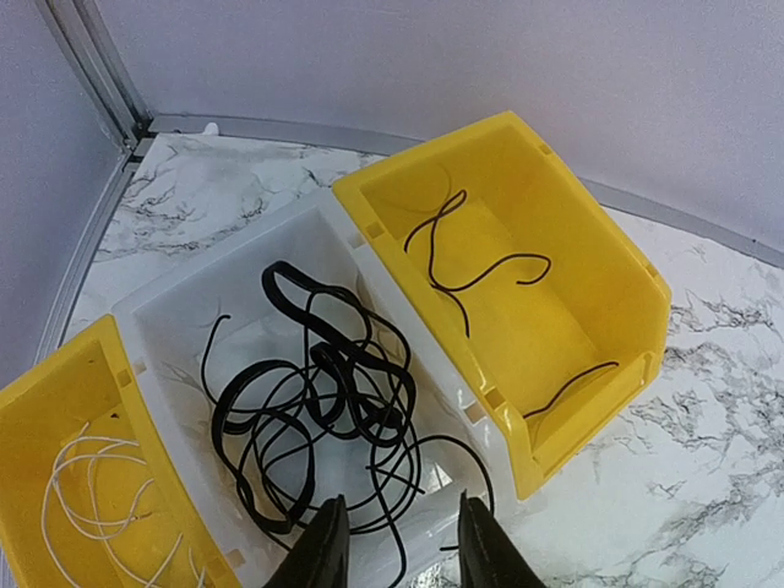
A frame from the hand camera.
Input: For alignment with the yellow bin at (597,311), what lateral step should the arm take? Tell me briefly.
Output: 0.118 metres right or so.
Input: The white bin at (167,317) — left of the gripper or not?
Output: yes
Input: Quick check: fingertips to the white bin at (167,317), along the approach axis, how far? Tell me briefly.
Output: Roughly 0.093 metres ahead of the tips.
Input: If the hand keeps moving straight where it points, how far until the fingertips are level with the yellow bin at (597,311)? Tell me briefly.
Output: 0.145 metres more.
